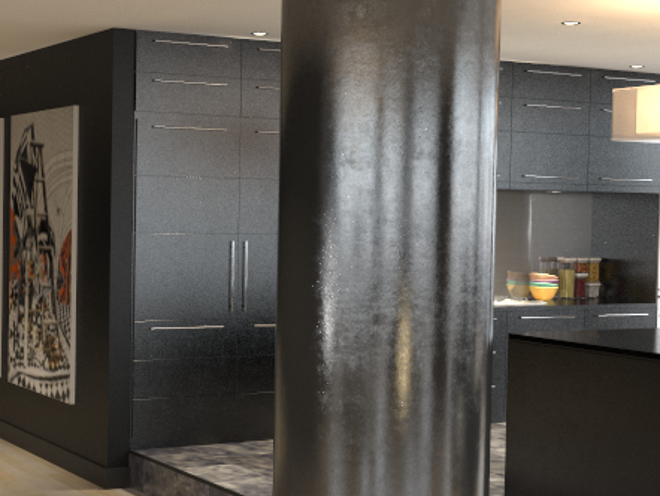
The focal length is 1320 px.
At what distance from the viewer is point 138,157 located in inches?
306

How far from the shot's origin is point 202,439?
8.08 meters

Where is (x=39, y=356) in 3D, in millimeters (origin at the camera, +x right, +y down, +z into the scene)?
(-1924, 719, 8594)

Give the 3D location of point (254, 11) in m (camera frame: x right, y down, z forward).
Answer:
(-0.41, -1.27, 7.06)

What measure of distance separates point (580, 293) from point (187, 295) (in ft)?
12.2

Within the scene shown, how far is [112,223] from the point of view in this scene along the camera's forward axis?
303 inches

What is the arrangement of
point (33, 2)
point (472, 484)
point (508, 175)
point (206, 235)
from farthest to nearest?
point (508, 175)
point (206, 235)
point (33, 2)
point (472, 484)

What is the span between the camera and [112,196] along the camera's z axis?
770 cm

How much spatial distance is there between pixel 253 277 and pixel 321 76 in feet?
10.2

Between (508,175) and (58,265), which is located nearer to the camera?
(58,265)

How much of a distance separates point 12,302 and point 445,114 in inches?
188

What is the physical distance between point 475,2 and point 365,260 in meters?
1.09

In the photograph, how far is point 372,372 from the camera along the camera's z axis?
520cm

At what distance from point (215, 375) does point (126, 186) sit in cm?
131

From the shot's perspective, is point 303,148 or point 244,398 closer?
point 303,148

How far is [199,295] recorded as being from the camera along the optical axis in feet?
26.3

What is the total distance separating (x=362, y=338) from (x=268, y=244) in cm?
313

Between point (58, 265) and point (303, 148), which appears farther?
point (58, 265)

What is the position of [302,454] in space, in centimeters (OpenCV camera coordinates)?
(-11, 83, 533)

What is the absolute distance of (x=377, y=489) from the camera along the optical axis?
5205 millimetres

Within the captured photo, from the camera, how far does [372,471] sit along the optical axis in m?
5.21

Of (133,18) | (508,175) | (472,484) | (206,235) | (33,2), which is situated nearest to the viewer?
(472,484)

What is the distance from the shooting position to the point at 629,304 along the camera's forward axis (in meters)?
9.98
